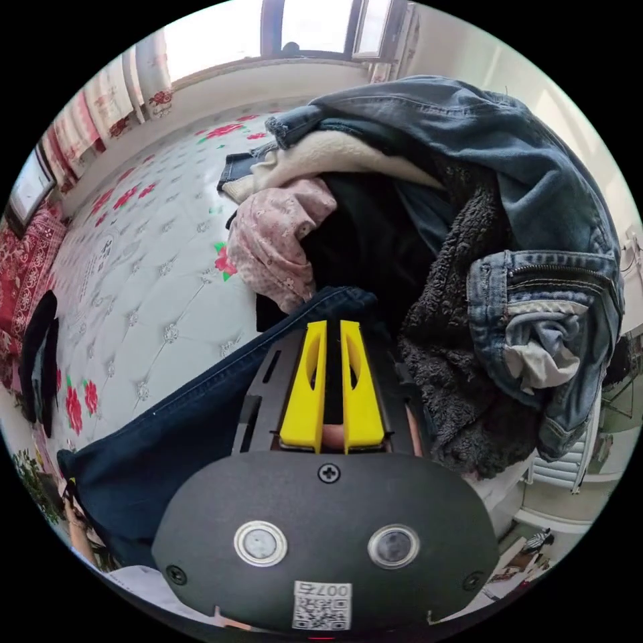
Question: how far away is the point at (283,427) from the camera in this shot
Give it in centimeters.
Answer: 6.2 cm.

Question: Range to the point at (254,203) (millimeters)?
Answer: 190 mm.

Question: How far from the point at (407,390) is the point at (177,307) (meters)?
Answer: 0.355 m.

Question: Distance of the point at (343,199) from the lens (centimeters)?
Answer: 17.6 cm.

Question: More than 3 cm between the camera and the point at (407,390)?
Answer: Yes.

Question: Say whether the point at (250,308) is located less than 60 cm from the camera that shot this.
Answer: Yes.

